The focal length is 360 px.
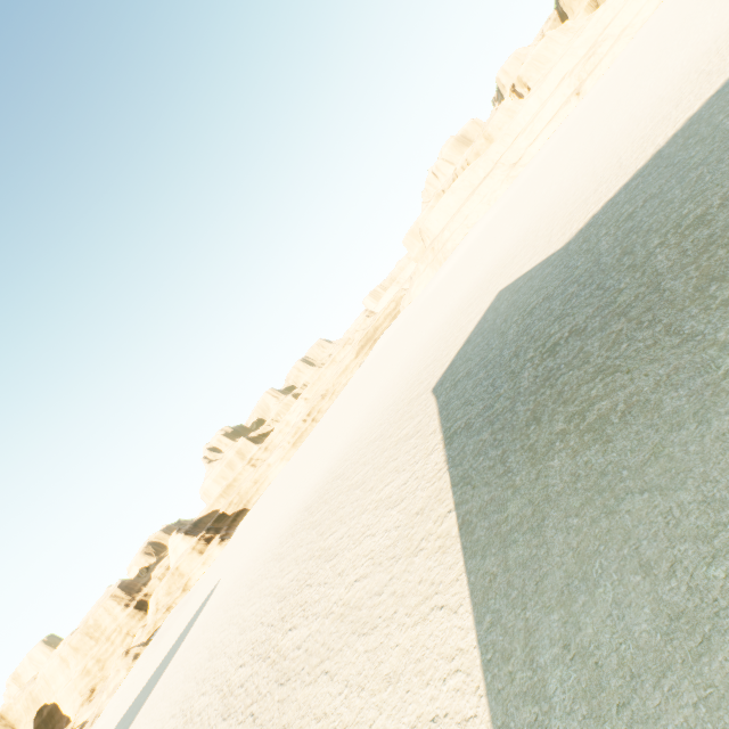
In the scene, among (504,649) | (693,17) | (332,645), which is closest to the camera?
(504,649)

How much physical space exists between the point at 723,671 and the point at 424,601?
4580 millimetres

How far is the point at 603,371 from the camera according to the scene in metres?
6.77

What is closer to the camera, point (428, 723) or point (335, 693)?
point (428, 723)

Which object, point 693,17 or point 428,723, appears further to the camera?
point 693,17

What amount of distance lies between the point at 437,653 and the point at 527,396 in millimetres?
5452

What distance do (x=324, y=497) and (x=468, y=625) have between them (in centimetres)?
1659

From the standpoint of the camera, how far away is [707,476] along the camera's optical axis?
3949 millimetres

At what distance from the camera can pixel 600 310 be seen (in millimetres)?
8406

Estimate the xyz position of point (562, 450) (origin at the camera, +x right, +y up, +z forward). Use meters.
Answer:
(3.39, -1.48, 6.25)

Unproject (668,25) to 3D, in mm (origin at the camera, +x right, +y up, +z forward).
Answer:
(28524, 31842, 34250)

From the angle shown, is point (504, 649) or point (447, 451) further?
point (447, 451)

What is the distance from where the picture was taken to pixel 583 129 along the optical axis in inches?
1388

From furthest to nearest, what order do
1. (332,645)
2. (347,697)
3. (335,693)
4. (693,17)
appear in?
(693,17) → (332,645) → (335,693) → (347,697)

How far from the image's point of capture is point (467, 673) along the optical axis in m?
4.84

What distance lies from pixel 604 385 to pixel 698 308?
1.79m

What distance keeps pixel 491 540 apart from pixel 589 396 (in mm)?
3106

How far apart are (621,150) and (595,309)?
13.5 metres

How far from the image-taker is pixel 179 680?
67.6 feet

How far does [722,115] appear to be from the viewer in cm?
999

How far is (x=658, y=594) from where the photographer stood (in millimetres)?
3594

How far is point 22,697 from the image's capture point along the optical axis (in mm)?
77625

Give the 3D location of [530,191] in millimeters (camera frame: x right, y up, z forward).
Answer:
(17207, 17917, 37844)
